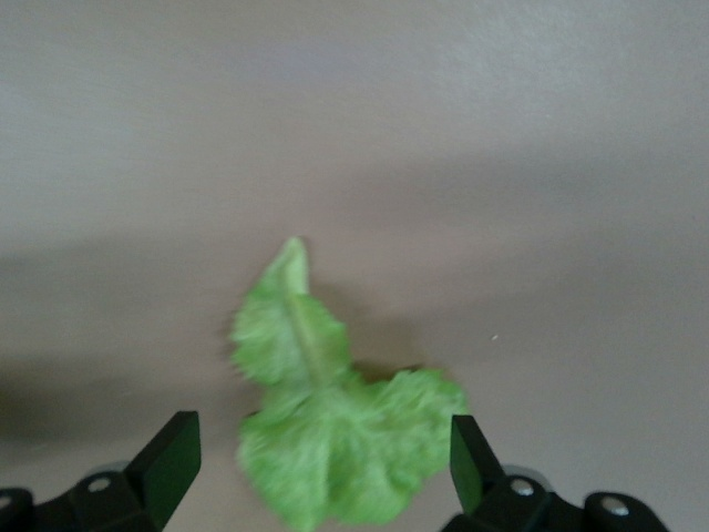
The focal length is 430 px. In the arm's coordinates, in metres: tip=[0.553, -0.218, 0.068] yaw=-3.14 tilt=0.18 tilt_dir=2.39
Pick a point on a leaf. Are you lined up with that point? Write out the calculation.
Leaf: at (338, 446)
Going straight down, the gripper lands at: (321, 367)
Offset right in the image ≈ 0.008 m
Offset up in the image ≈ -0.051 m
Image right, in the arm's axes = (cos(yaw), sin(yaw)) = (cos(-3.14), sin(-3.14)) = (-1.000, -0.002)
Image up, in the arm's axes = (-sin(yaw), cos(yaw)) = (0.002, -1.000)
Move = offset right × image right + offset up × image up = 0.008 × (-1.000, -0.002) + (-0.051) × (0.002, -1.000) = (-0.008, 0.051) m
New position = tip + move = (0.553, -0.218) + (-0.008, 0.051) = (0.545, -0.167) m
Distance to move = √((-0.008)² + 0.051²) = 0.052 m
Lined up (within 0.02 m)? 0.052 ≥ 0.02, so no
